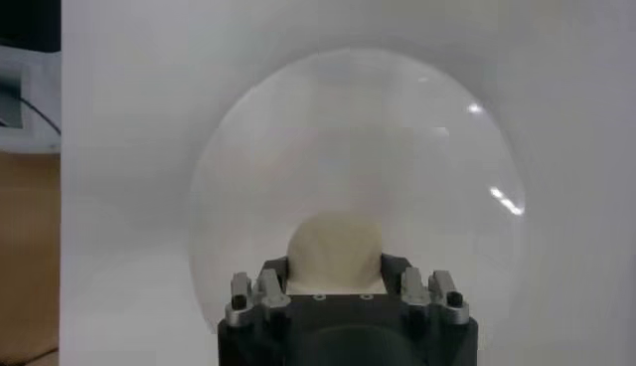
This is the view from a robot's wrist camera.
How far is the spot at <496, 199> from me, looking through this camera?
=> About 33.0 cm.
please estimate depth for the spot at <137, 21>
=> About 27.4 cm.
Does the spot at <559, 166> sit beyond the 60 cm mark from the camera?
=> No.
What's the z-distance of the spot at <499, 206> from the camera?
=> About 33.2 cm.
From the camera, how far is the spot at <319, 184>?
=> About 30.6 cm.
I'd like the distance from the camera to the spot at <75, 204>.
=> About 27.0 cm.
